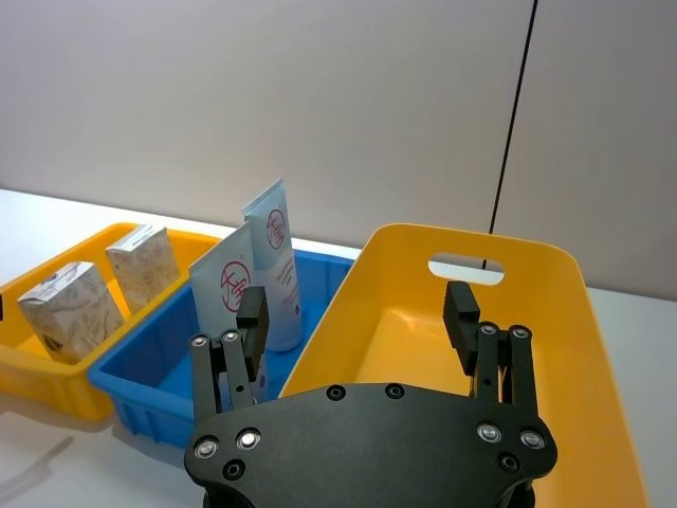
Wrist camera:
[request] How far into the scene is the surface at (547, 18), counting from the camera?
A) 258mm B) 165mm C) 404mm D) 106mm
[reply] C)
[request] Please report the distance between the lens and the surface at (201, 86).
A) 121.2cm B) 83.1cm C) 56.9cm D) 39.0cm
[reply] C)
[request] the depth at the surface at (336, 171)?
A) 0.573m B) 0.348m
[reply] A)
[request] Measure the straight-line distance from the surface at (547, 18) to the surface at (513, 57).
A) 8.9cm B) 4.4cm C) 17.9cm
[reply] B)
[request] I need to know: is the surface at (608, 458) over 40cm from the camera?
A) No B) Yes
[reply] A)
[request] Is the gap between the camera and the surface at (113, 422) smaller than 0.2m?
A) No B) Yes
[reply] A)
